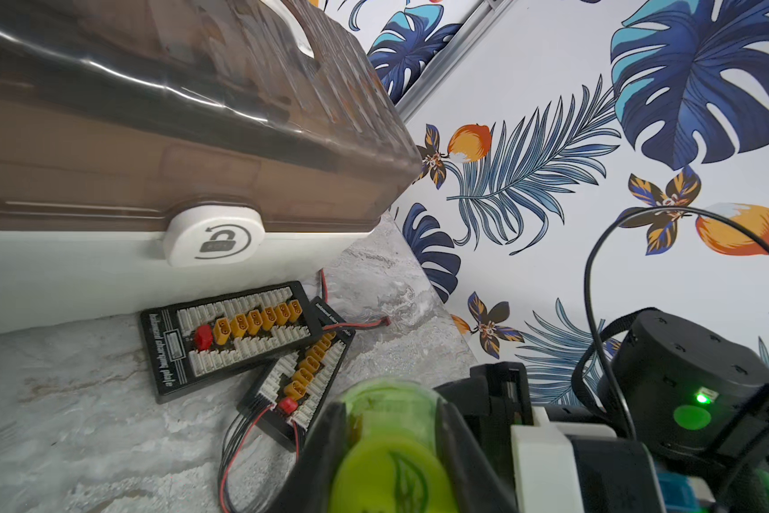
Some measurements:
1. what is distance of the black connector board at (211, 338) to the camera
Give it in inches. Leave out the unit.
9.9
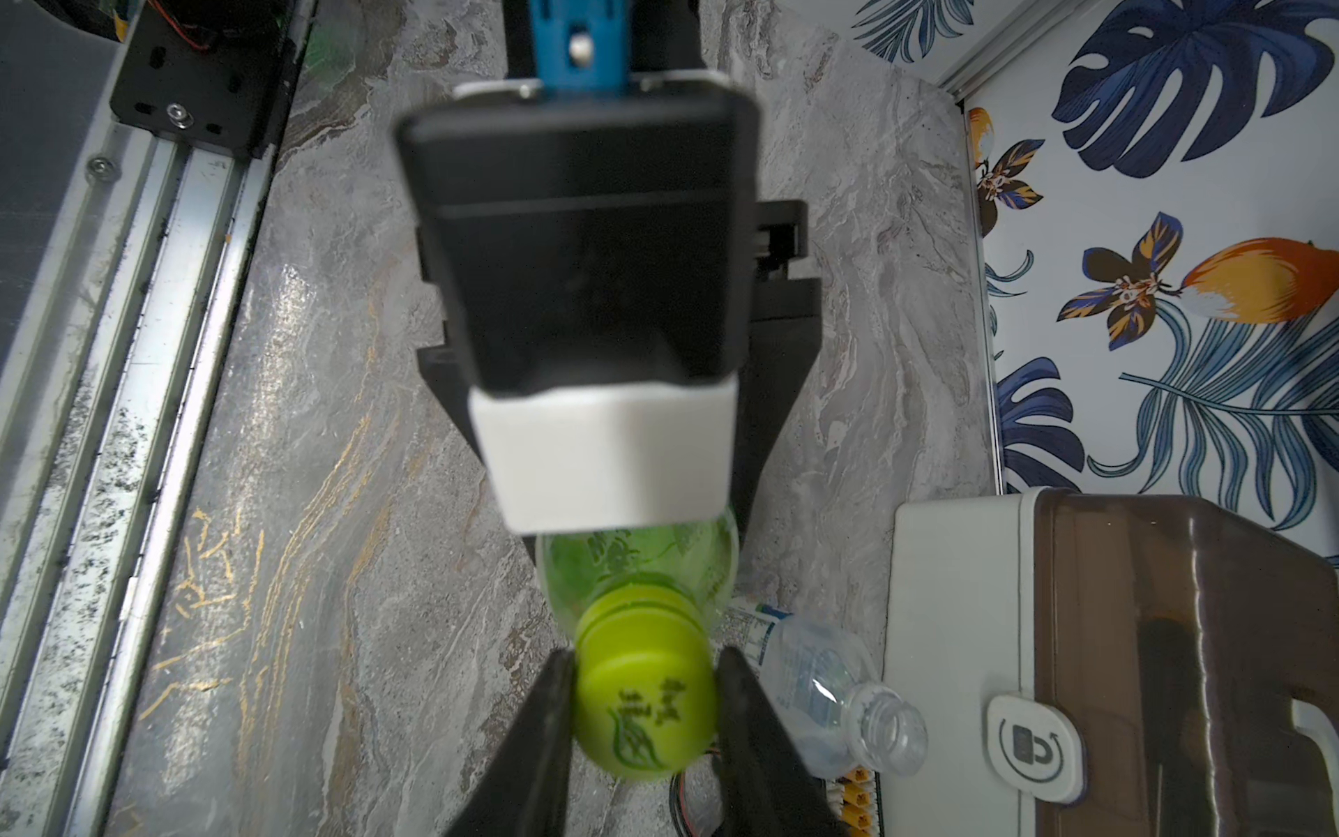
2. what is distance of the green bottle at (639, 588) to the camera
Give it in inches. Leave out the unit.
3.8
